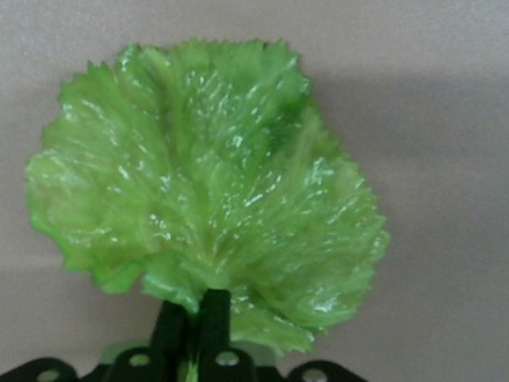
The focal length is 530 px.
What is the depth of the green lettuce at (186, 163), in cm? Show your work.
Actual span ~ 11.2 cm
Edges: (60, 116), (385, 238)
Apparent span = sqrt((385 - 60)**2 + (238 - 116)**2) = 347 px
Distance from the camera = focal length * actual span / apparent span = 530 * 11.2 / 347 = 17.1 cm
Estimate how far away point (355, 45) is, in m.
0.18
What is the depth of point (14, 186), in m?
0.18
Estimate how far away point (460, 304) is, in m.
0.20
